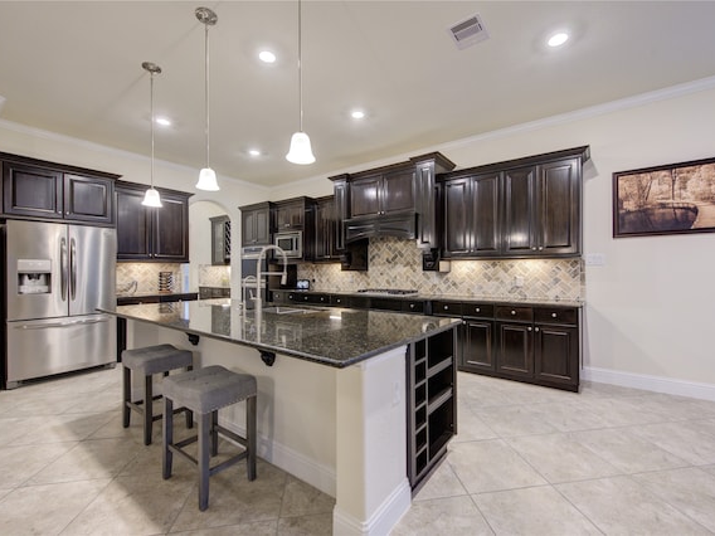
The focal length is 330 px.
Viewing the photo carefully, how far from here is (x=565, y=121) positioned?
366 cm

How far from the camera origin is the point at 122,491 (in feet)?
6.24

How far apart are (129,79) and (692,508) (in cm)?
506

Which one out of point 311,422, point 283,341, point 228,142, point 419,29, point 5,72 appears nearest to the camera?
point 283,341

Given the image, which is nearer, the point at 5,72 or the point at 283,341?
the point at 283,341

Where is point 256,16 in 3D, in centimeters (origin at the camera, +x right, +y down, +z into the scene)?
(-70, -175, 233)

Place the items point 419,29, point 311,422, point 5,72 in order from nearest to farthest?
point 311,422, point 419,29, point 5,72

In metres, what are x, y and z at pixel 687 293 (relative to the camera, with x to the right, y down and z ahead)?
(3.15, 0.25, 3.01)

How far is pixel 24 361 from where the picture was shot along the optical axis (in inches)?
143

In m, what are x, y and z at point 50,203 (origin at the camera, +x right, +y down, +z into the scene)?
(-3.52, -0.75, 3.95)

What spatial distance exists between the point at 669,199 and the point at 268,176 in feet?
18.9

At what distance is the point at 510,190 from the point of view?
3679 mm

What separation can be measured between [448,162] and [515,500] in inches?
145

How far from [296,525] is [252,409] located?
626 millimetres

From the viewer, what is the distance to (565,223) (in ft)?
11.0

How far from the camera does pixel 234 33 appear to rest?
98.1 inches

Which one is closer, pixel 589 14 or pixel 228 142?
pixel 589 14

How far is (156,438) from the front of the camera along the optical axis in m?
2.49

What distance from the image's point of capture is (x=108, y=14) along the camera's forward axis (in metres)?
2.35

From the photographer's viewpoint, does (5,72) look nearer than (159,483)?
No

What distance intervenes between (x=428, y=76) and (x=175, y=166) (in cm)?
440

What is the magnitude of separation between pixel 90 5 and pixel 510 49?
3.01 m

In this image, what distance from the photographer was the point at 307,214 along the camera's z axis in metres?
5.72
